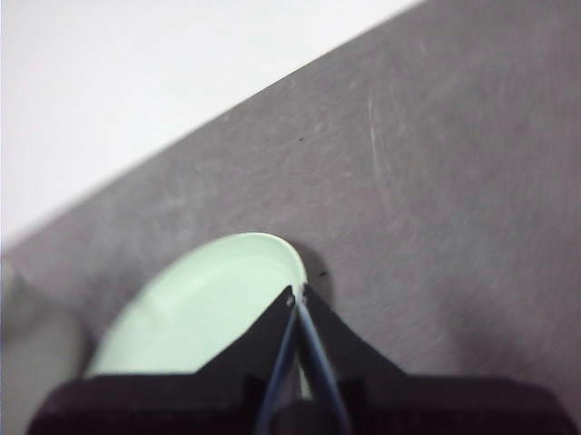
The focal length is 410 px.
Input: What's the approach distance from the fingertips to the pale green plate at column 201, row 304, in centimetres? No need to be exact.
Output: 19 centimetres
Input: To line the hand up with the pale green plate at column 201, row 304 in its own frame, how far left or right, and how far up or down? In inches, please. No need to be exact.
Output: left by 3 inches, down by 5 inches
